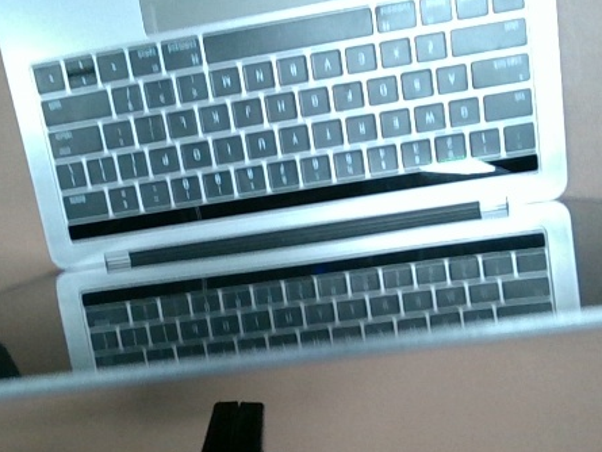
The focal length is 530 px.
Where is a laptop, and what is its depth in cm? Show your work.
Position in the image: (248, 84)
Endpoints: (18, 121), (560, 83)
Span in pixels = √((560 - 18)² + (121 - 83)²) = 543 px
Physical span ≈ 30.5 cm
Distance from the camera = focal length · physical span / span in pixels = 530 · 30.5 / 543 = 29.8 cm
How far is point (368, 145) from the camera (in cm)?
29.5
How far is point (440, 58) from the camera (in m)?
0.28
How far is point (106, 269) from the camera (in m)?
0.32
